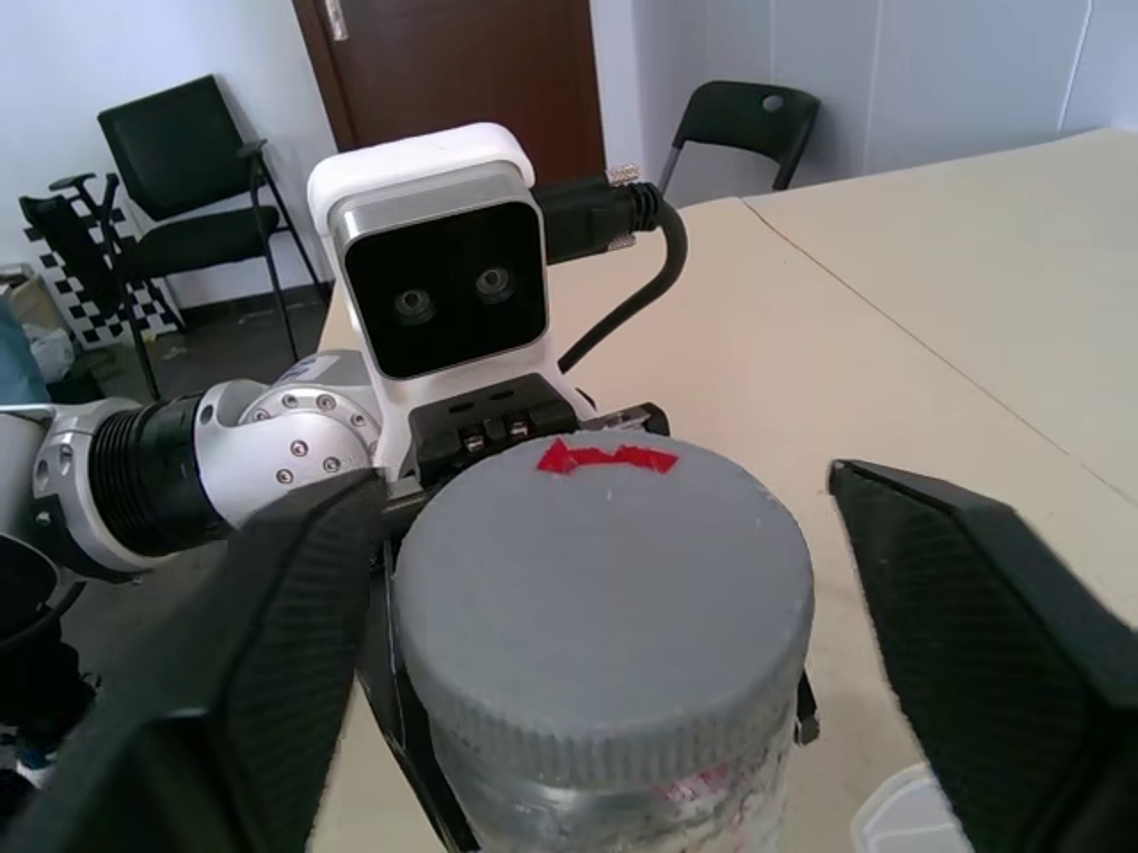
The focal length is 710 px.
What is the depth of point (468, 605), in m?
0.079
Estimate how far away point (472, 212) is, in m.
0.140
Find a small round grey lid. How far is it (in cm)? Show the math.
Pixel: (607, 617)
Edges: (397, 608), (811, 608)
Size in the image = 811 − 397 = 414 px
Physical size ≈ 4.6 cm
Distance = focal length × physical size ÷ size in the image = 710 × 4.6 ÷ 414 = 7.9 cm
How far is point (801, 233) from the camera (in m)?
0.617
